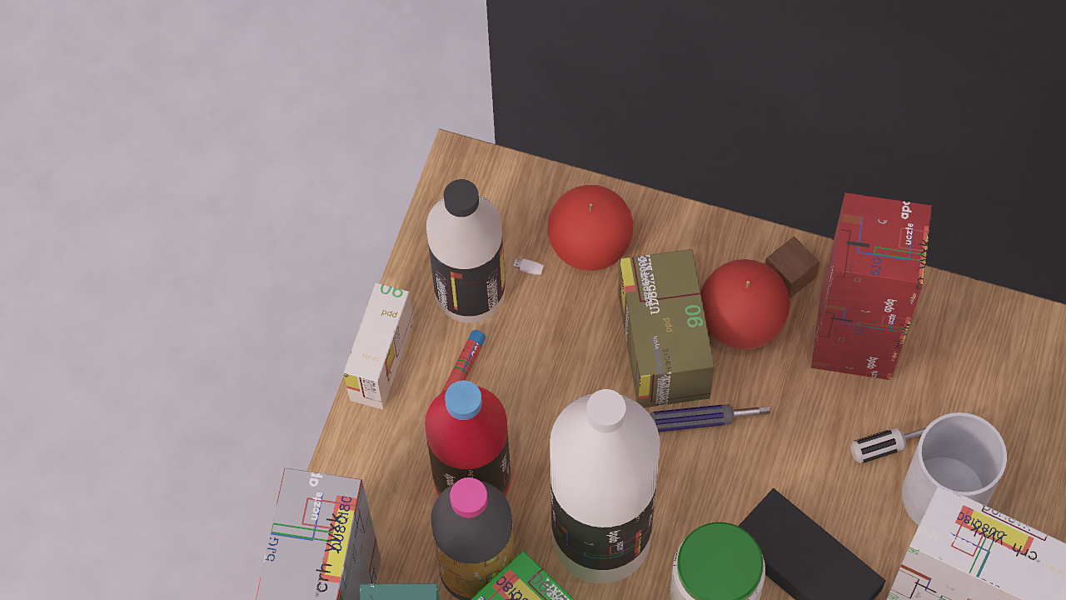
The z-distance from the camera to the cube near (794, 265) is 2.1 m.
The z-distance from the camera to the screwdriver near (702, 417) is 2.1 m.
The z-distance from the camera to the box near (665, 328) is 2.1 m.
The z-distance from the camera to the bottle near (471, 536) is 1.9 m.
